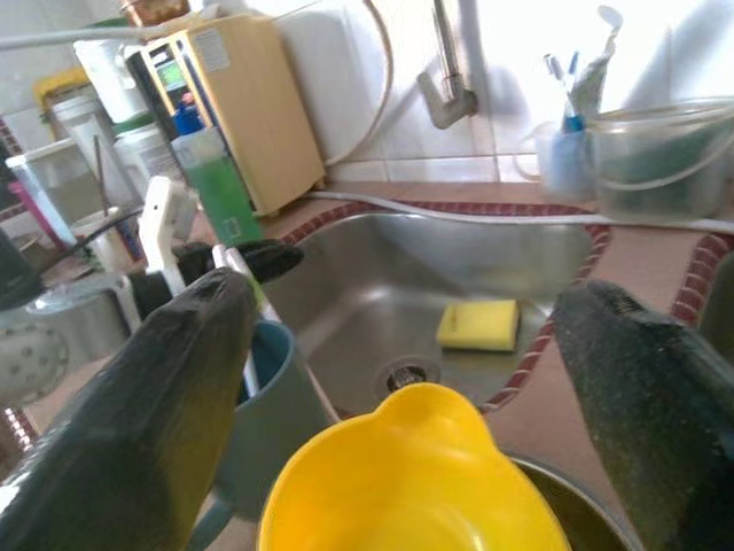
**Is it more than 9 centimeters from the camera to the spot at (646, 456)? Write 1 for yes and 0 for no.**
0

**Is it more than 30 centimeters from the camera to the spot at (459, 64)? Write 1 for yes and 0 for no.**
1

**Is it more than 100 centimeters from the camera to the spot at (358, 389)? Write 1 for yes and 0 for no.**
0

